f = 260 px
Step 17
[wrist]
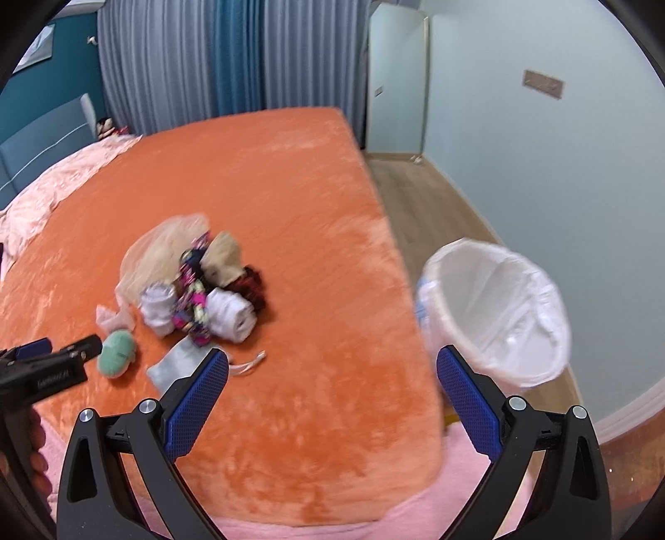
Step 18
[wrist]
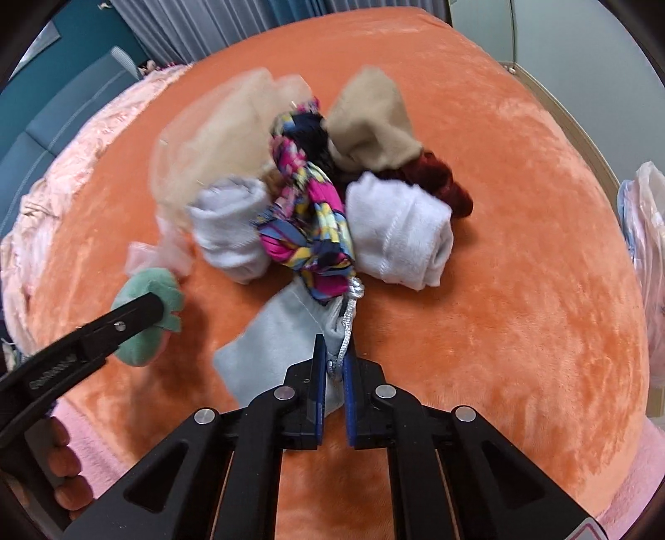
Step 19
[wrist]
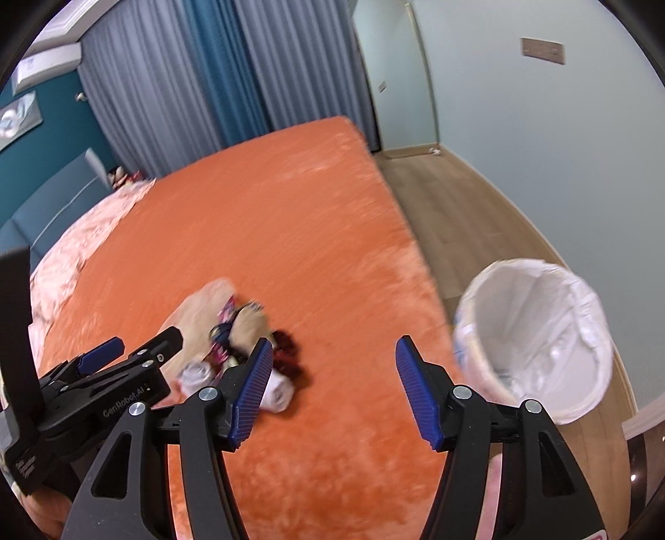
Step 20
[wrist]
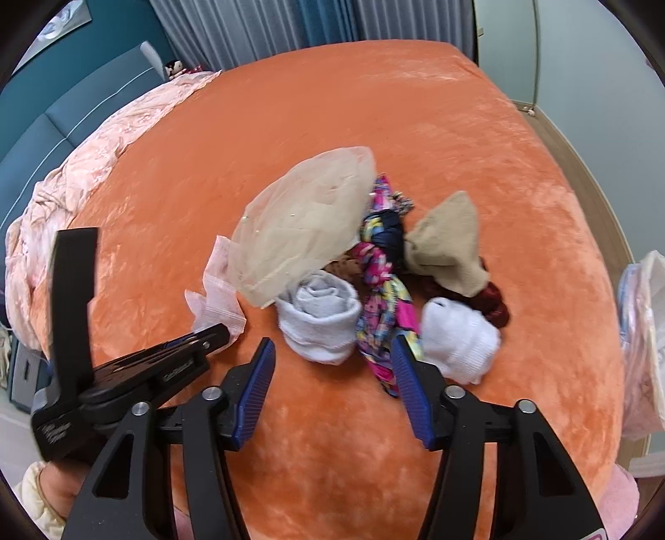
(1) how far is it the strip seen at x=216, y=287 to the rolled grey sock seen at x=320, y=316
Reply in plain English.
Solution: I get 4.6in.
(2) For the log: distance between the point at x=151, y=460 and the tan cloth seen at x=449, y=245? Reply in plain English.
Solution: I'd say 6.8in.
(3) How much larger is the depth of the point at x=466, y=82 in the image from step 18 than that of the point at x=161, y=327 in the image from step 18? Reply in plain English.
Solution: By about 4.0in.
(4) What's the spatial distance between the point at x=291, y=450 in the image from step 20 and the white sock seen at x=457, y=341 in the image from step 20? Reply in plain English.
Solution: Roughly 5.6in in a straight line.
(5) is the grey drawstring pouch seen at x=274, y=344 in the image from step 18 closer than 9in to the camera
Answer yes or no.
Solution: yes
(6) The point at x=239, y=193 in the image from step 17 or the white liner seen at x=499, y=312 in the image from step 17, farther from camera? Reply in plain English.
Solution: The point at x=239, y=193 in the image from step 17 is the more distant one.
